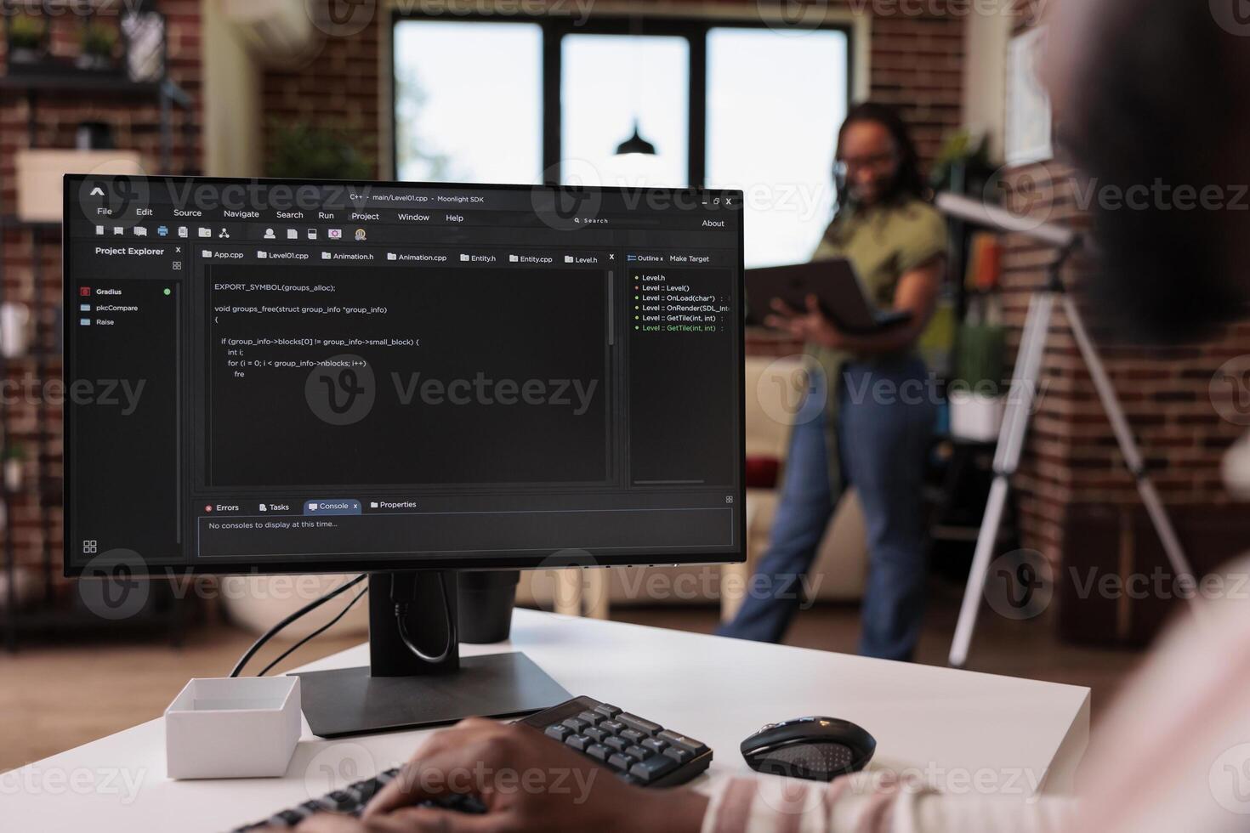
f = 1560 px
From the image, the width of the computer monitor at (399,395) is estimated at 20.3 inches.
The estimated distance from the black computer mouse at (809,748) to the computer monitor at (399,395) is 16.0 inches.
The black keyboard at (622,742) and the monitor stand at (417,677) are 9.1 inches apart.
